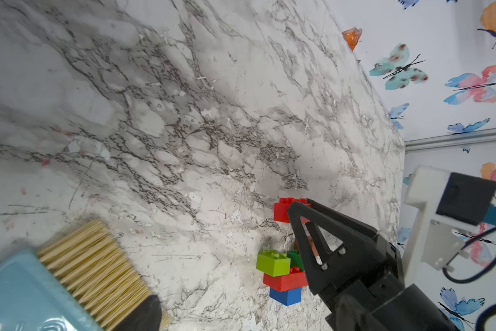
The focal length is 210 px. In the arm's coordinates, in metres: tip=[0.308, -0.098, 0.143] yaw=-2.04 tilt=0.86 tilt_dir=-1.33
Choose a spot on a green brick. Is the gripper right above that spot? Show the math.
Green brick: at (272, 260)
Where the gripper would land: (155, 250)
Error right in the image ≈ 0.130 m
Error up in the image ≈ -0.027 m
Image right, in the arm's axes = (cos(yaw), sin(yaw)) = (cos(-2.04), sin(-2.04)) = (-0.452, -0.892)
Image up, in the arm's axes = (-sin(yaw), cos(yaw)) = (0.892, -0.452)
Move = error right × image right + error up × image up = 0.130 × (-0.452, -0.892) + (-0.027) × (0.892, -0.452) = (-0.083, -0.104) m
New position = tip + move = (0.308, -0.098) + (-0.083, -0.104) = (0.225, -0.202) m
Distance to move = √((-0.083)² + (-0.104)²) = 0.133 m
Lined up (within 0.02 m)? 0.133 ≥ 0.02, so no
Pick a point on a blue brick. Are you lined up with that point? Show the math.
Blue brick: at (288, 297)
Where the gripper would land: (155, 250)
Error right in the image ≈ 0.157 m
Error up in the image ≈ -0.075 m
Image right, in the arm's axes = (cos(yaw), sin(yaw)) = (cos(-2.04), sin(-2.04)) = (-0.452, -0.892)
Image up, in the arm's axes = (-sin(yaw), cos(yaw)) = (0.892, -0.452)
Move = error right × image right + error up × image up = 0.157 × (-0.452, -0.892) + (-0.075) × (0.892, -0.452) = (-0.138, -0.106) m
New position = tip + move = (0.308, -0.098) + (-0.138, -0.106) = (0.170, -0.204) m
Distance to move = √((-0.138)² + (-0.106)²) = 0.174 m
Lined up (within 0.02 m)? 0.174 ≥ 0.02, so no
